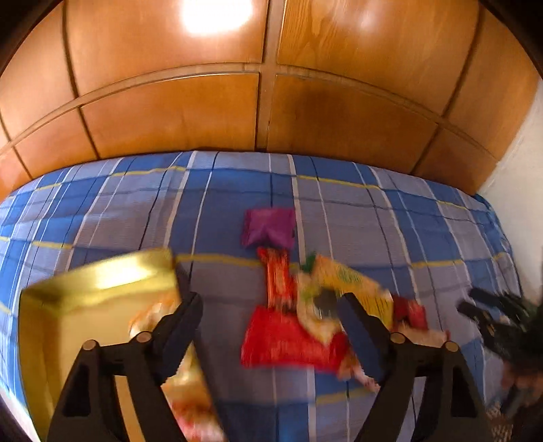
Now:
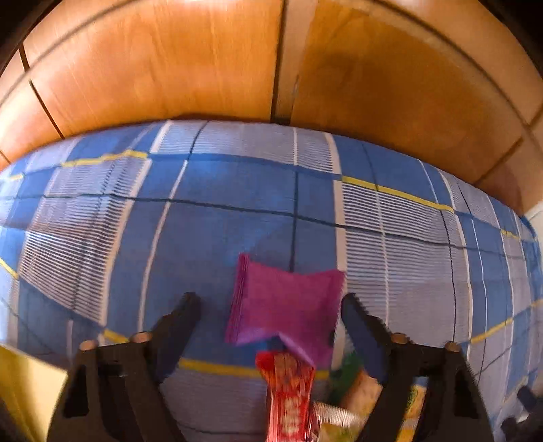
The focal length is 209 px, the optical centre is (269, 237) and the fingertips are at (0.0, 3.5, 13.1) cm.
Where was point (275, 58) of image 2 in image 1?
[255, 110]
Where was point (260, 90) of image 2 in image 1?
[247, 130]
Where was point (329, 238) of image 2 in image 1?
[290, 202]
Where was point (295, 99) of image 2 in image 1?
[268, 133]
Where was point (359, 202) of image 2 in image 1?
[307, 186]
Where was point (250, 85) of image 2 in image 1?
[241, 127]
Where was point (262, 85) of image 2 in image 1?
[248, 127]
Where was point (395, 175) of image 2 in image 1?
[332, 172]
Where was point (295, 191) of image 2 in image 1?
[270, 183]
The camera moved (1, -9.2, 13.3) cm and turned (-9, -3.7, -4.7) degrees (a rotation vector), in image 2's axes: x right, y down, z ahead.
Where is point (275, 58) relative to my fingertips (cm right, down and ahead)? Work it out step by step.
Same point in image 1: (255, 110)
Lens distortion: too large to triangulate
Estimated depth ≈ 14.6 cm
Right of the camera ≈ 0.6 cm
Down from the camera ≈ -17.1 cm
Offset = (right, down, depth) - fingertips = (0.6, -17.1, 14.6) - (0.0, 3.5, 13.1) = (0.6, -20.6, 1.5) cm
If I closed now, would that point be between the fingertips? no
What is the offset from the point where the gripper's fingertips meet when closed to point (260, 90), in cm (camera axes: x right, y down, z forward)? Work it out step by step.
Same point in image 1: (247, 130)
Lens distortion: too large to triangulate
Estimated depth ≈ 18.3 cm
Right of the camera ≈ -1.0 cm
Down from the camera ≈ -15.6 cm
Offset = (right, down, depth) - fingertips = (-1.0, -15.6, 18.3) - (0.0, 3.5, 13.1) = (-1.0, -19.1, 5.2) cm
If I closed now, would that point be between the fingertips? no
